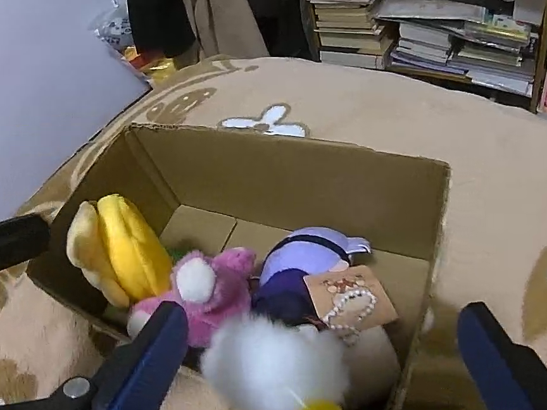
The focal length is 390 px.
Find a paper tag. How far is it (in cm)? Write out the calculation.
Pixel: (350, 300)
Opposite edges: (315, 306), (385, 292)
Apparent span = √((385 - 315)² + (306 - 292)²) = 71 px
True span ≈ 3.9 cm
Distance = focal length × true span / apparent span = 390 × 3.9 / 71 = 21.4 cm
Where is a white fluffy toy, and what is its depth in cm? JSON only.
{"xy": [273, 371], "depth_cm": 13.7}
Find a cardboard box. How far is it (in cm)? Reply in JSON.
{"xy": [209, 191], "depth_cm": 31.1}
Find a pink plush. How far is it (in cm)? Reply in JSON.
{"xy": [209, 288], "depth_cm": 17.6}
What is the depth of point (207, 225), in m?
0.334
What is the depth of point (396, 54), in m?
1.053
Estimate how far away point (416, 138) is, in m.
0.394
